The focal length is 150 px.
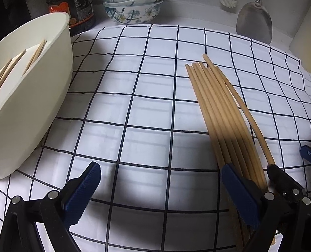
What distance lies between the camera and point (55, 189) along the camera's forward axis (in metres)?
0.118

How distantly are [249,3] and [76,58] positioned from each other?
0.354 metres

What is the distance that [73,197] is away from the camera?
0.069 meters

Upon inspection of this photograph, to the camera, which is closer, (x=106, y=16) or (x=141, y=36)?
(x=141, y=36)

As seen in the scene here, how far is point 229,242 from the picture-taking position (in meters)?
0.097

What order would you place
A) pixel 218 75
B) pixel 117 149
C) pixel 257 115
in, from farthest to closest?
pixel 218 75 > pixel 257 115 > pixel 117 149

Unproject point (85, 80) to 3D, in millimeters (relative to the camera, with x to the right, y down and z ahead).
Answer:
(-93, -60, 183)

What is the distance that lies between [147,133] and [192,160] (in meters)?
0.050

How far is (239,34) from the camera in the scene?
237mm

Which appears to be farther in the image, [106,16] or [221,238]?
[106,16]

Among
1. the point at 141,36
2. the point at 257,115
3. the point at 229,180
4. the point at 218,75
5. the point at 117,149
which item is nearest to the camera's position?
the point at 229,180

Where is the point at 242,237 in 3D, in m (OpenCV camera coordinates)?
(0.082, 0.109, 0.099)

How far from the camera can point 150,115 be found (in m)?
0.160

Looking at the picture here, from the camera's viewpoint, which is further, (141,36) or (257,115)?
(141,36)

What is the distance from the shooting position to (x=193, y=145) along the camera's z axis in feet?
0.475

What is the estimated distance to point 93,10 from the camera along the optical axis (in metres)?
0.250

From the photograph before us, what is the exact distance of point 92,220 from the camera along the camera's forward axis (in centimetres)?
10.8

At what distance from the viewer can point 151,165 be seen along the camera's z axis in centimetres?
13.6

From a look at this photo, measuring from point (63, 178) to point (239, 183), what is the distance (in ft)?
0.494

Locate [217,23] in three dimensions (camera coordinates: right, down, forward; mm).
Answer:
(152, -257, 294)

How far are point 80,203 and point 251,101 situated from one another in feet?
0.699

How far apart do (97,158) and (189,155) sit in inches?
3.41

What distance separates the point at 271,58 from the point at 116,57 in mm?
285
